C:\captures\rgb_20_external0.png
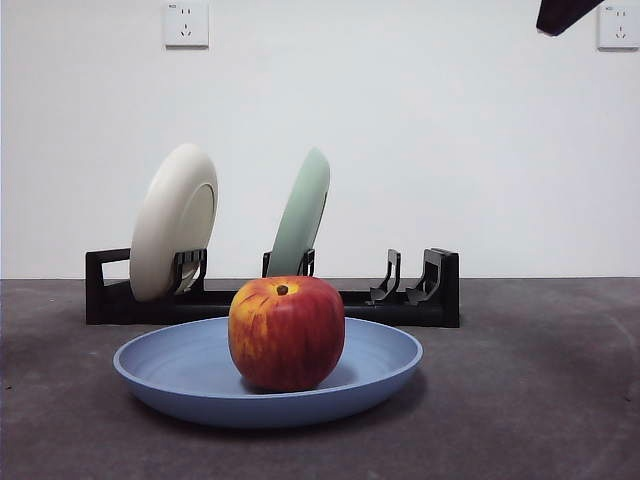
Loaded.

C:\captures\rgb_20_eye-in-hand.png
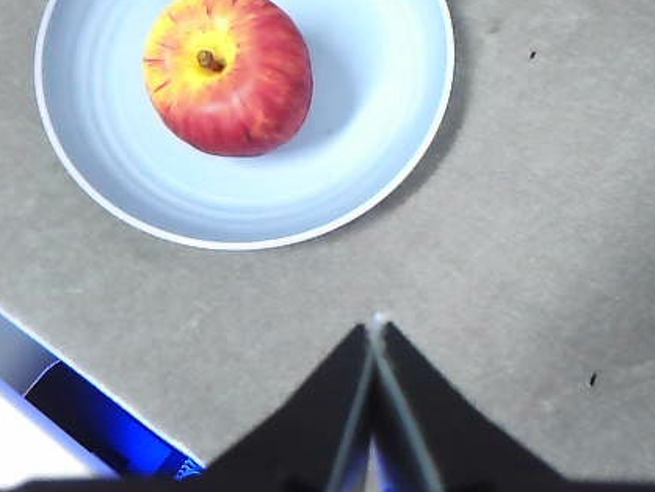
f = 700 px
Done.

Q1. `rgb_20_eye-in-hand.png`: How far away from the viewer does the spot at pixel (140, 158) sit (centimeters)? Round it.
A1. About 36 centimeters

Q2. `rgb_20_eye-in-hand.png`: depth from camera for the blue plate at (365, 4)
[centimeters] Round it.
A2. About 37 centimeters

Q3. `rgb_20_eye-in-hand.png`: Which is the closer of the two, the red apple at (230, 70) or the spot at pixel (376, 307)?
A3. The red apple at (230, 70)

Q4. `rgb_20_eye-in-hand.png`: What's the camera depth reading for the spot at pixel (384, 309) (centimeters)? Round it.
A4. About 33 centimeters

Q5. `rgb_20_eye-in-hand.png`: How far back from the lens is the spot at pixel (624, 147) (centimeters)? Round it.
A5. About 34 centimeters

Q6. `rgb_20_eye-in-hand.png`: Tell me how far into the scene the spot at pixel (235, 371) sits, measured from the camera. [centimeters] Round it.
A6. About 33 centimeters

